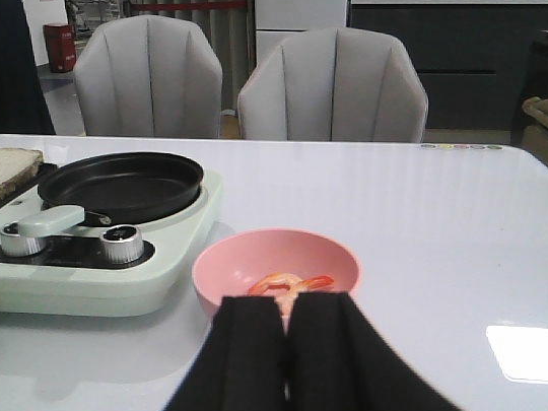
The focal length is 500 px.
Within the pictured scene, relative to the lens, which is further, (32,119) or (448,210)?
(32,119)

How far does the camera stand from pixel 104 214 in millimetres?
454

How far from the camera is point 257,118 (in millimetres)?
1293

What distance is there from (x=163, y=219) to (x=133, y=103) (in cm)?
141.1

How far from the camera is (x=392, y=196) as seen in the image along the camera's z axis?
681mm

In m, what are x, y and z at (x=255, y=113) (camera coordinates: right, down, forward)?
(-0.049, -0.239, 1.288)

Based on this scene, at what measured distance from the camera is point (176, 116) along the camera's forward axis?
1.80 m

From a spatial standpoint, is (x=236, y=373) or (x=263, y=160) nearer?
(x=236, y=373)

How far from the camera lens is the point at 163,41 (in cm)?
174.7

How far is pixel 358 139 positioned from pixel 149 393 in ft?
3.50

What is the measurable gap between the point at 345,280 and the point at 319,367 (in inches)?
12.70

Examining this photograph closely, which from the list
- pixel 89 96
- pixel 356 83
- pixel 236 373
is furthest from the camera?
pixel 89 96

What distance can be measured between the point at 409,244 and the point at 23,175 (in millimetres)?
437

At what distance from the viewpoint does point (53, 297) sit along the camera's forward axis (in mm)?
387

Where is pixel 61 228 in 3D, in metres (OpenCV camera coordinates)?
(-0.164, 0.018, 0.387)

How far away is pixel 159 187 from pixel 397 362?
497 mm

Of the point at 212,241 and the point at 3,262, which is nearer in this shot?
the point at 3,262

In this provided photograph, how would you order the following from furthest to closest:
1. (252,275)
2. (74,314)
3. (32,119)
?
(32,119)
(252,275)
(74,314)

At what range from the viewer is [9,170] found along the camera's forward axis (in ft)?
1.84

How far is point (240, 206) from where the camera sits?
0.65m

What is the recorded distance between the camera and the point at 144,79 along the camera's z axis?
177.2cm

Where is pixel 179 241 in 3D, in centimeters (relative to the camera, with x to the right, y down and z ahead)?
(-8.3, 3.1, 43.6)

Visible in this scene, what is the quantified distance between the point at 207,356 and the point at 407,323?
37.0 centimetres
